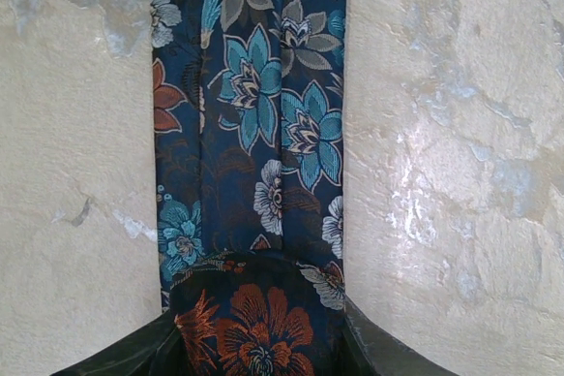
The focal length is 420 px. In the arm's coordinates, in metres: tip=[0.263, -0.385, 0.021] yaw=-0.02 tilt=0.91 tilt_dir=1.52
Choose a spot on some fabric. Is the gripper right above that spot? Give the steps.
Fabric: at (248, 53)
Going straight down, the gripper lands at: (271, 293)
Error right in the image ≈ -0.010 m
Error up in the image ≈ 0.086 m
Image right, in the arm's axes = (cos(yaw), sin(yaw)) = (cos(-0.02), sin(-0.02)) = (1.000, -0.020)
Image up, in the arm's axes = (-sin(yaw), cos(yaw)) = (0.020, 1.000)
Move = error right × image right + error up × image up = -0.010 × (1.000, -0.020) + 0.086 × (0.020, 1.000) = (-0.008, 0.086) m
Goal = tip + move = (0.263, -0.385) + (-0.008, 0.086) = (0.255, -0.299) m
Length of the move = √((-0.008)² + 0.086²) = 0.086 m
Lined up (within 0.02 m)? 0.086 ≥ 0.02, so no
